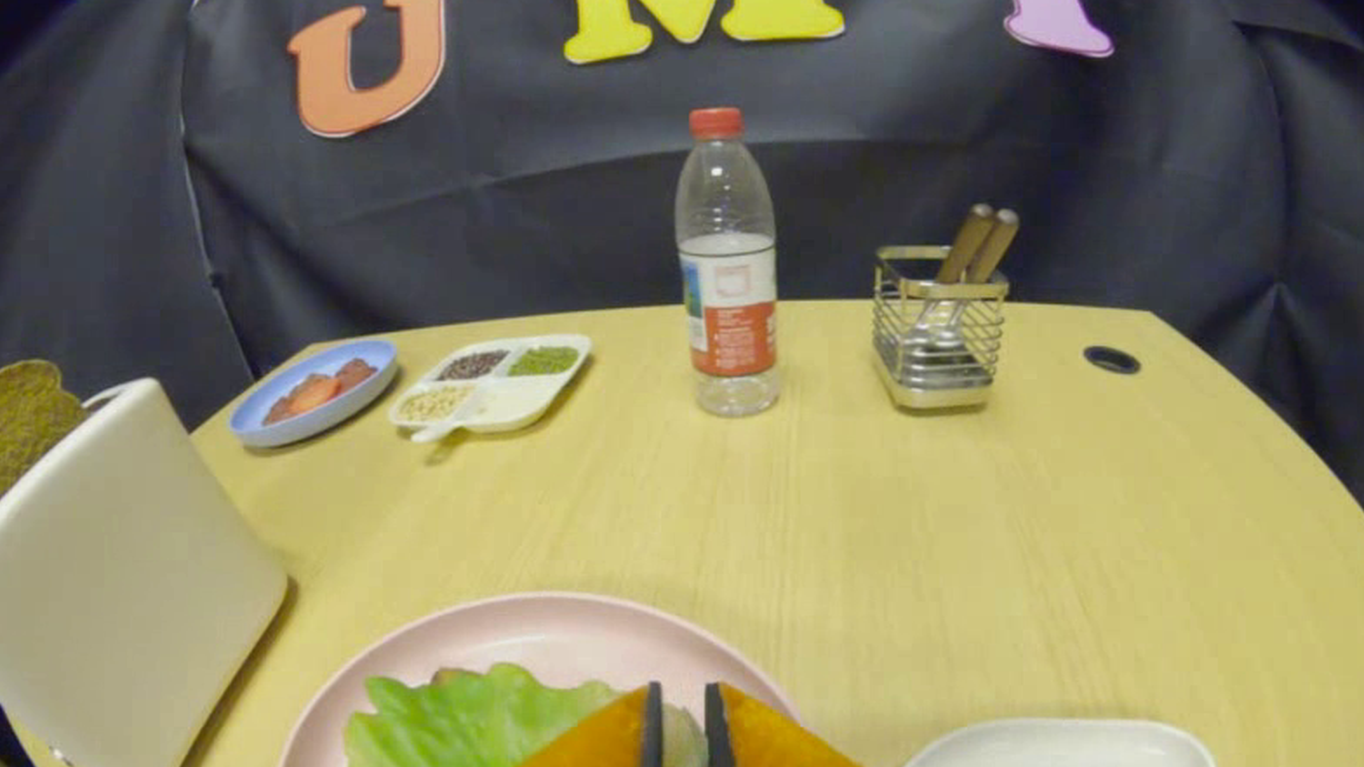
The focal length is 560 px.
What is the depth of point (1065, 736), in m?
0.149
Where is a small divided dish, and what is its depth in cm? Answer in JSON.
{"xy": [468, 393], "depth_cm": 44.4}
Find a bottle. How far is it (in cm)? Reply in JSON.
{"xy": [724, 206], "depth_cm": 30.7}
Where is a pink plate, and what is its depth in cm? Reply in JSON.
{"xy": [576, 637], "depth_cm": 22.1}
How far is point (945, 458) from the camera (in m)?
0.323
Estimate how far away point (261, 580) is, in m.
0.223
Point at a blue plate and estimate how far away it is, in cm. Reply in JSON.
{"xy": [367, 350], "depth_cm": 55.5}
